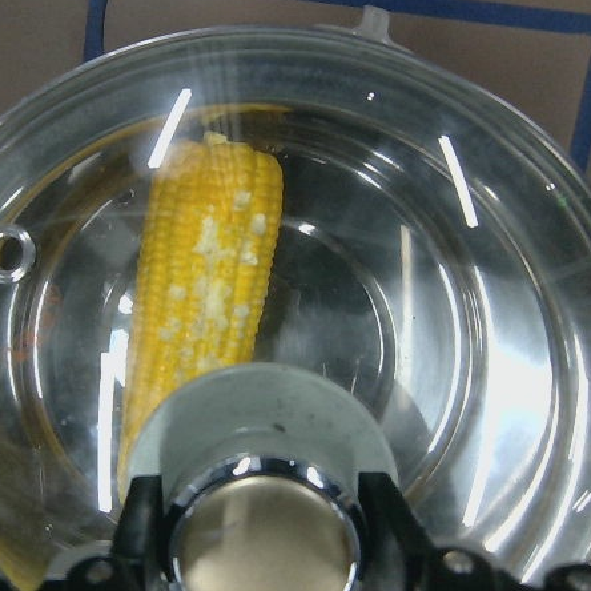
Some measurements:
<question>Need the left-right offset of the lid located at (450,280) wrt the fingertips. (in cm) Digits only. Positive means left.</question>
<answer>-8.2</answer>
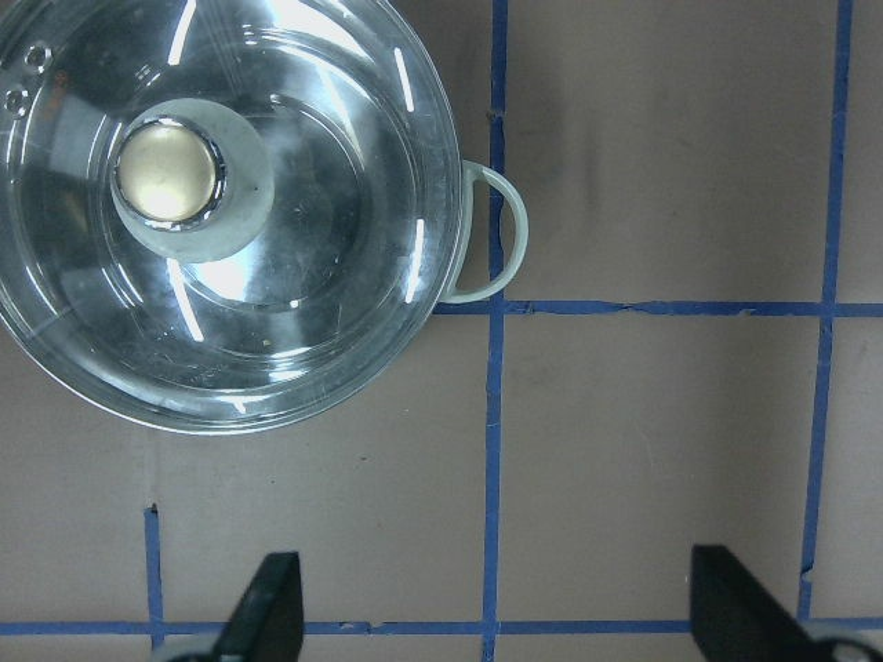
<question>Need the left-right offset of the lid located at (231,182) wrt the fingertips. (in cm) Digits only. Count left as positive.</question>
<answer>9.7</answer>
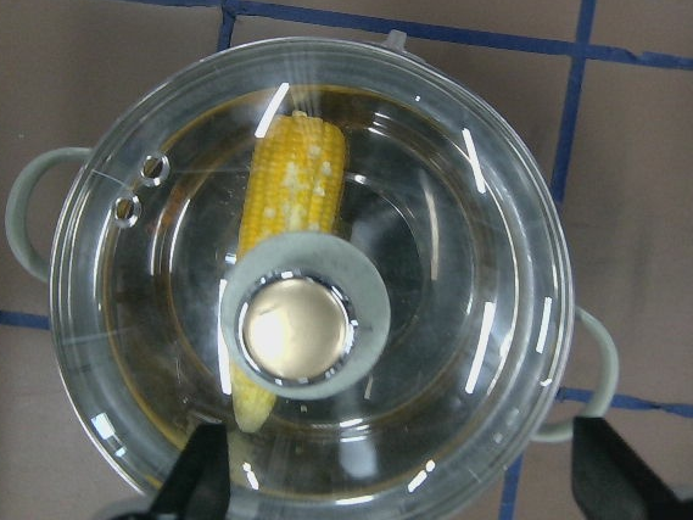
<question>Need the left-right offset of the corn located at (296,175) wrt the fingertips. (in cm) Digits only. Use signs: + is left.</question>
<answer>4.4</answer>
